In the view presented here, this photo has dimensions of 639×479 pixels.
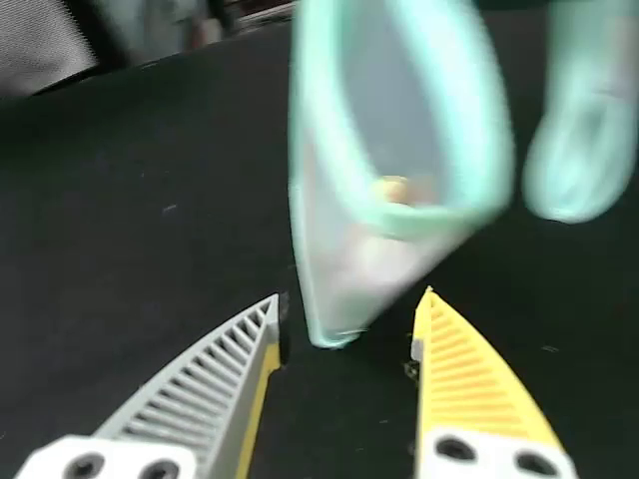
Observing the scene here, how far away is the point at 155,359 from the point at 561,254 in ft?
0.946

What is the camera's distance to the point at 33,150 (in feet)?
1.319

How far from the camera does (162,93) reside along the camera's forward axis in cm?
43.6

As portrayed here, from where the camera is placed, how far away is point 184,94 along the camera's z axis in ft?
1.424

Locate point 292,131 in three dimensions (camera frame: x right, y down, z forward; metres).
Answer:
(-0.015, -0.090, 0.402)

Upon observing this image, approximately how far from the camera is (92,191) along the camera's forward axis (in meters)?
0.374

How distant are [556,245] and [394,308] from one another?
0.130 m

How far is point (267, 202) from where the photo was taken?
1.183 ft

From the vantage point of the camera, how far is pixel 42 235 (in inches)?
13.86

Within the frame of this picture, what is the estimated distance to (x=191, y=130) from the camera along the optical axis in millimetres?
408

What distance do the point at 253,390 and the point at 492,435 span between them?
4.8 centimetres

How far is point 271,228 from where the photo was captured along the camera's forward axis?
1.138ft

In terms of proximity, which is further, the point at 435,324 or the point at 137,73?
the point at 137,73

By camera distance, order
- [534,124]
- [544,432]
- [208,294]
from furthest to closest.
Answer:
[534,124] → [208,294] → [544,432]

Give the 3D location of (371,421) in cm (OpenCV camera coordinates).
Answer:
(3.7, 11.1, 26.9)

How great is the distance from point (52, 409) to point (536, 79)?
0.470m

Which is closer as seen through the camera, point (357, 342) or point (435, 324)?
point (435, 324)

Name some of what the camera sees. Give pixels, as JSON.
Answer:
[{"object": "pouch", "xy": [390, 200]}]
